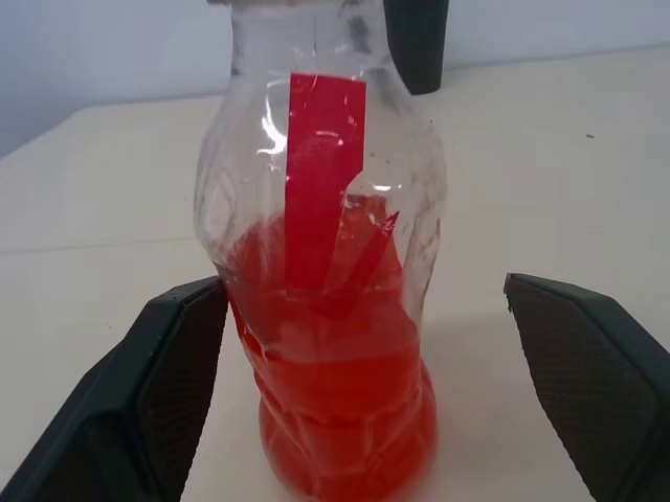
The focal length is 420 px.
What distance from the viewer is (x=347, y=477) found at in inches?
4.40

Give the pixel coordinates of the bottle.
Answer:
(330, 261)

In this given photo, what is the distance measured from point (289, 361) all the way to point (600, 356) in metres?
0.058

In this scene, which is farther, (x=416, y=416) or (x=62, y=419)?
(x=416, y=416)

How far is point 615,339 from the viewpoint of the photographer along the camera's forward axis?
0.215 ft

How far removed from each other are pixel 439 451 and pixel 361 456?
3.5 centimetres

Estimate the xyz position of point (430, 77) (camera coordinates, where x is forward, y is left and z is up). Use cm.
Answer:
(46.2, -10.8, 19.7)

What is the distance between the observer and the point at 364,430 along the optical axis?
0.343 feet

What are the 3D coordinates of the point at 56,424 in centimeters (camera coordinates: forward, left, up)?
(5.6, 3.9, -2.4)

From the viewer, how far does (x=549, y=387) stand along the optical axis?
0.083m

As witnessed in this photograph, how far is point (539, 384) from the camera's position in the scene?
0.087 metres

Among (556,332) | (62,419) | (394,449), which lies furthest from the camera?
(394,449)

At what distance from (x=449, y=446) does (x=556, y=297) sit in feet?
0.237

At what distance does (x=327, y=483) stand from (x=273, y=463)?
21 millimetres

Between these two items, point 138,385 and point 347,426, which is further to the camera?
point 347,426

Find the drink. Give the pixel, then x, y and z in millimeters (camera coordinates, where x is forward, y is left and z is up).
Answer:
(341,418), at (100, -2, -41)

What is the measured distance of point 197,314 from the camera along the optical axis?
0.078m

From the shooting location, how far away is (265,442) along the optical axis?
125mm

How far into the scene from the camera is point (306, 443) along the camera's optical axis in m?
0.105
